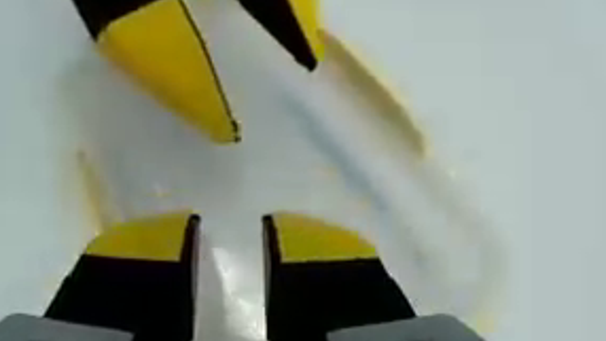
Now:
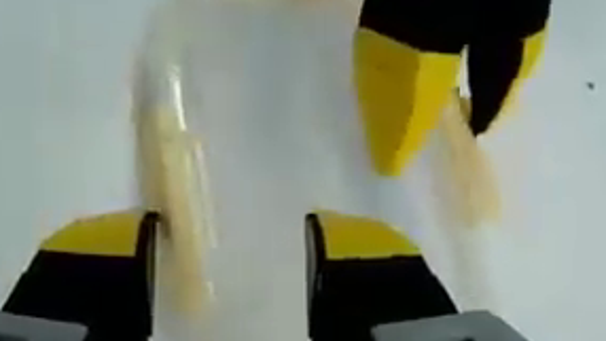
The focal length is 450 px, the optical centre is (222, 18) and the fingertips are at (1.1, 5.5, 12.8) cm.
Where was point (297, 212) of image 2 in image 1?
[255, 214]
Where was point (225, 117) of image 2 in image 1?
[149, 154]
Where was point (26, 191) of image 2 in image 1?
[19, 267]
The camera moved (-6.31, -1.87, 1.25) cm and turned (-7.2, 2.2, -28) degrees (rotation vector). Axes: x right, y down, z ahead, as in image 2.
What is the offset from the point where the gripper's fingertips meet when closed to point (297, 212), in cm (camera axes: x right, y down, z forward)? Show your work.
Same point in image 1: (255, 214)
Lens distortion: too large to triangulate
Estimated depth ≈ 19.8 cm
Right of the camera ≈ 3.6 cm
Down from the camera ≈ 9.3 cm
From the fingertips = (right, down, depth) - fingertips = (3.6, 9.3, 19.8) - (1.1, 5.5, 12.8) = (2.5, 3.8, 7.0) cm
Between the fingers? no
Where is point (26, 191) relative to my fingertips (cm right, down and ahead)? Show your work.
Same point in image 1: (19, 267)
Lens distortion: too large to triangulate
Estimated depth ≈ 17.2 cm
Right of the camera ≈ -8.5 cm
Down from the camera ≈ 7.5 cm
From the fingertips = (right, down, depth) - fingertips = (-8.5, 7.5, 17.2) - (1.1, 5.5, 12.8) = (-9.6, 2.0, 4.4) cm
Between the fingers? no
